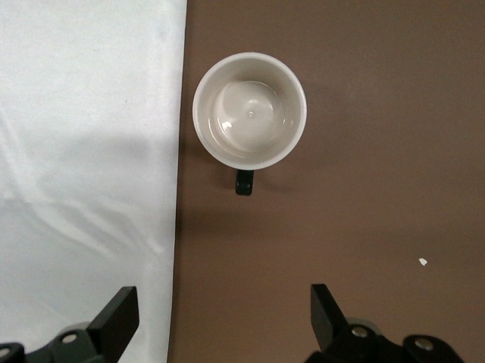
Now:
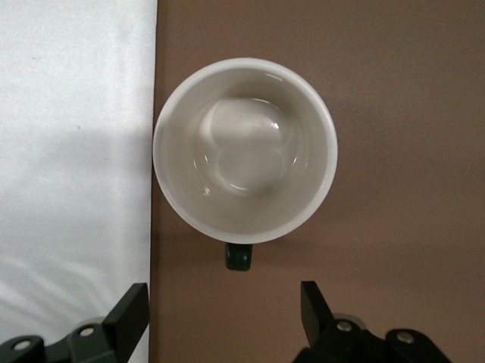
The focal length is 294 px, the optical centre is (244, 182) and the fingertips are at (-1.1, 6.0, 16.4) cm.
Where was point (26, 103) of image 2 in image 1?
[87, 83]
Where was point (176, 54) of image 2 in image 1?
[199, 48]
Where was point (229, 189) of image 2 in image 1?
[236, 146]
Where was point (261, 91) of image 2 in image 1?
[259, 75]
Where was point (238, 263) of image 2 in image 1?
[243, 190]
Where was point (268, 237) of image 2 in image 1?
[260, 166]
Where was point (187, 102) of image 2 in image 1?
[210, 83]
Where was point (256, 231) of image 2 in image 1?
[256, 163]
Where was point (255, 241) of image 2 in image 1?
[255, 168]
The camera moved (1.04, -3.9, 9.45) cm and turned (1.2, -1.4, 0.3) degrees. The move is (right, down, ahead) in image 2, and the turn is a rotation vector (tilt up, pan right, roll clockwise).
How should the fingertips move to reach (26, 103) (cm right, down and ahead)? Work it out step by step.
Match in image 1: (87, 83)
Lens distortion: small
With the camera's turn undone = (87, 83) rotated by (-1.2, 1.4, -0.3) degrees = (97, 92)
Parallax in x = 97 - 26 = 71 px
Pixels from centre = 97 - 244 = -147 px
Depth = (focal length * move right - pixels from centre * move ahead) / parallax = (294 * 1.04 - (-147) * 9.45) / 71 = (305.76 - (-1389.15)) / 71 = 1694.91 / 71 = 23.9 cm
Right of the camera ≈ -17.9 cm
Down from the camera ≈ -6.5 cm
From the fingertips = (right, down, depth) - fingertips = (-17.9, -6.5, 23.9) - (-1.1, 6.0, 16.4) = (-16.8, -12.5, 7.5) cm
Between the fingers? no
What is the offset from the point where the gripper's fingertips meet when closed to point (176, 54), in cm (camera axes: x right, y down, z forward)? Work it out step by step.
Match in image 1: (199, 48)
Lens distortion: small
With the camera's turn undone = (199, 48) rotated by (-1.2, 1.4, -0.3) degrees = (206, 56)
Parallax in x = 206 - 176 = 30 px
Pixels from centre = 206 - 244 = -38 px
Depth = (focal length * move right - pixels from centre * move ahead) / parallax = (294 * 1.04 - (-38) * 9.45) / 30 = (305.76 - (-359.1)) / 30 = 664.86 / 30 = 22.2 cm
Right of the camera = (x - centre x) * depth / focal length = (176 - 244) * 22.2 / 294 = -5.1 cm
Down from the camera = (y - centre y) * depth / focal length = (54 - 182) * 22.2 / 294 = -9.7 cm
From the fingertips = (right, down, depth) - fingertips = (-5.1, -9.7, 22.2) - (-1.1, 6.0, 16.4) = (-4.0, -15.7, 5.8) cm
Between the fingers? no
